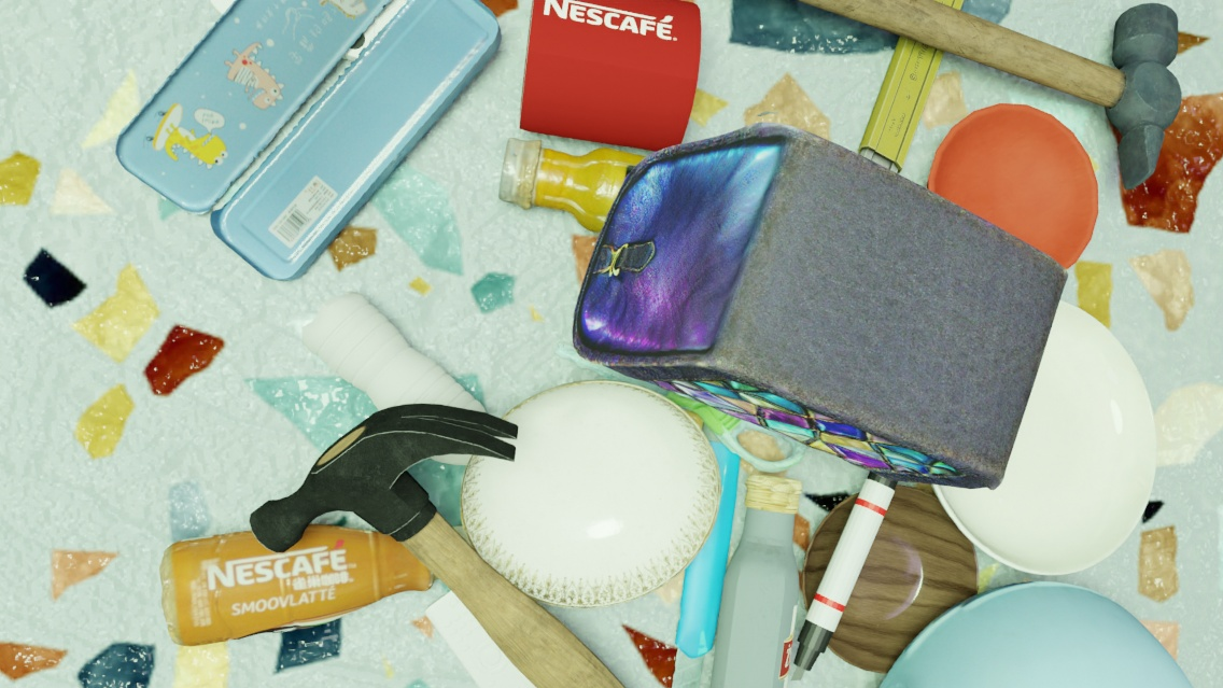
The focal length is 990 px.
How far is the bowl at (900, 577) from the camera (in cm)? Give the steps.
Edges: (828, 648), (960, 531)
Actual size ≈ 11.5 cm
Size in the image = √((960 − 828)² + (648 − 531)²) = 176 px
Distance from the camera = focal length × actual size ÷ size in the image = 990 × 11.5 ÷ 176 = 64.7 cm
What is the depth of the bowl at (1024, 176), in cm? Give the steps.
Edges: (946, 134), (1096, 221)
Actual size ≈ 11.7 cm
Size in the image = √((1096 − 946)² + (221 − 134)²) = 173 px
Distance from the camera = focal length × actual size ÷ size in the image = 990 × 11.7 ÷ 173 = 67.0 cm
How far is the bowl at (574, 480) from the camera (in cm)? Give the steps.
Edges: (460, 493), (720, 493)
Actual size ≈ 15.3 cm
Size in the image = 720 − 460 = 260 px
Distance from the camera = focal length × actual size ÷ size in the image = 990 × 15.3 ÷ 260 = 58.3 cm
